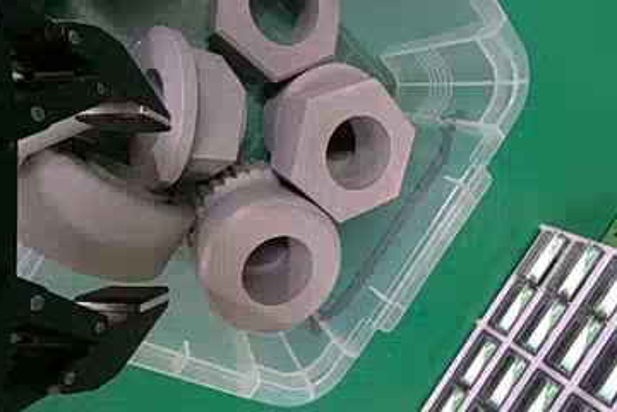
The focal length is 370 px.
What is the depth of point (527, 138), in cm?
46.3
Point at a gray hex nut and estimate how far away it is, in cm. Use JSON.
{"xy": [345, 139], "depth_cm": 29.9}
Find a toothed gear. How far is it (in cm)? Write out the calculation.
Location: (245, 174)
Opposite edges: (194, 197), (269, 168)
Span in the image = √((269 − 194)² + (197 − 168)²) = 80 px
Actual span ≈ 5.9 cm
Depth = focal length × actual span / span in the image = 370 × 5.9 / 80 = 27.3 cm
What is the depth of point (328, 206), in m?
0.251
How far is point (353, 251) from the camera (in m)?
0.298
